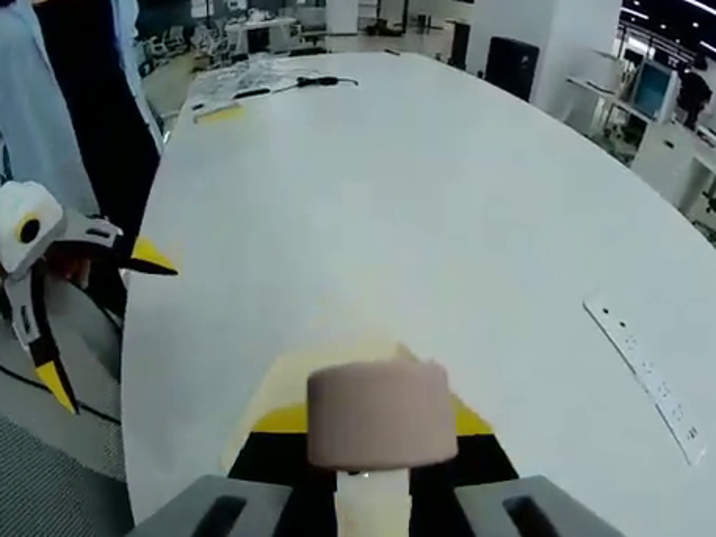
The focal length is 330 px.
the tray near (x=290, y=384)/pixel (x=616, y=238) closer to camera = tray near (x=290, y=384)
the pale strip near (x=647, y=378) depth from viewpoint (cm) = 28.1
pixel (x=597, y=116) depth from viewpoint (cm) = 248.8
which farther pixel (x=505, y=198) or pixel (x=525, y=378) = pixel (x=505, y=198)
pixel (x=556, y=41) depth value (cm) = 183.5
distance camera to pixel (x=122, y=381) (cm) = 28.7
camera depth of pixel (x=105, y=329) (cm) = 31.8
